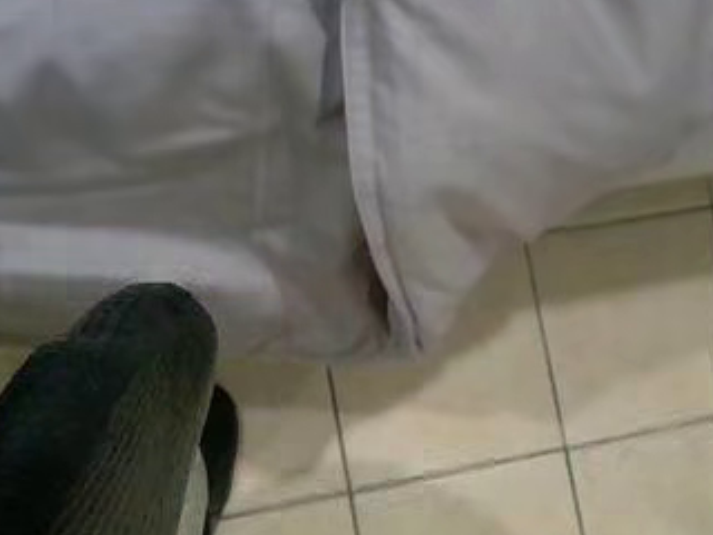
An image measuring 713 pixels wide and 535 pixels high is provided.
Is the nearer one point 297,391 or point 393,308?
point 393,308

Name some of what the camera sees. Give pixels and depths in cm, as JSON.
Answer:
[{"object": "floor tiles", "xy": [446, 509], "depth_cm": 70.7}]

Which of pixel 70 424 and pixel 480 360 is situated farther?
pixel 480 360

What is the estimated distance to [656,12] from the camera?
11.06 inches

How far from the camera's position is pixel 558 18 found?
10.82 inches

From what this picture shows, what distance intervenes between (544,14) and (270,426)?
1.600 feet

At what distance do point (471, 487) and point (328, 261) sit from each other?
1.265 ft

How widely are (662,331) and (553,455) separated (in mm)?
143

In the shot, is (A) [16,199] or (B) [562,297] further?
(B) [562,297]

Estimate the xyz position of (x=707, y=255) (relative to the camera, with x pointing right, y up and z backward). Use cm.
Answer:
(30.6, 1.0, -76.2)

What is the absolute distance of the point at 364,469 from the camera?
0.70 meters

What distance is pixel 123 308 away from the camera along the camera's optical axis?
0.09 m

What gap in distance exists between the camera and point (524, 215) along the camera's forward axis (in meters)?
0.33

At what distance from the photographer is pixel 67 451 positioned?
68 millimetres

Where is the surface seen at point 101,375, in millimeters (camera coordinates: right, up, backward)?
(-21, -9, -77)

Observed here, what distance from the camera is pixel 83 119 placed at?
1.017 ft

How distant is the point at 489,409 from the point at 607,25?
48.3 cm

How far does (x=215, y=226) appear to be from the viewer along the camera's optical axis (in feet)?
1.21
